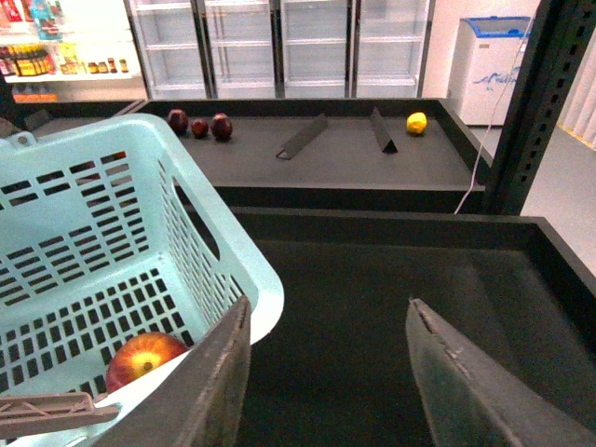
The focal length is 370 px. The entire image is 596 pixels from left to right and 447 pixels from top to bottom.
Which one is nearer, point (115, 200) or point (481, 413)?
point (481, 413)

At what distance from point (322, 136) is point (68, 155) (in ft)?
3.290

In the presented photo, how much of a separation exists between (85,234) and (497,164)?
72.7cm

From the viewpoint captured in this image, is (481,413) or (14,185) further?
(14,185)

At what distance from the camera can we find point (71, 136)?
1.179 ft

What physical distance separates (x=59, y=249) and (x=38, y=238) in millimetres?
27

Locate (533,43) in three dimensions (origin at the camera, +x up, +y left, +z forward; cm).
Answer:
(30.5, -38.8, 60.6)

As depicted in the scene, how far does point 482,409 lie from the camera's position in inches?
2.64

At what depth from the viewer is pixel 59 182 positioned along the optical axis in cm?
36.9

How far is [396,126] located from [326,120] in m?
0.259

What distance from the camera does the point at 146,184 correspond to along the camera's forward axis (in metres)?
0.417

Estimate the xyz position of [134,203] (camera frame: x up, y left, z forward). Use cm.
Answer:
(2.9, 19.3, 43.5)

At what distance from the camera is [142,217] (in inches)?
17.58

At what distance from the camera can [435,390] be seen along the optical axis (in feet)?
0.270

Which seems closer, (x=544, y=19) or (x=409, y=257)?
(x=544, y=19)

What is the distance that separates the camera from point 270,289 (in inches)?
9.93

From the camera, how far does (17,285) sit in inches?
15.93
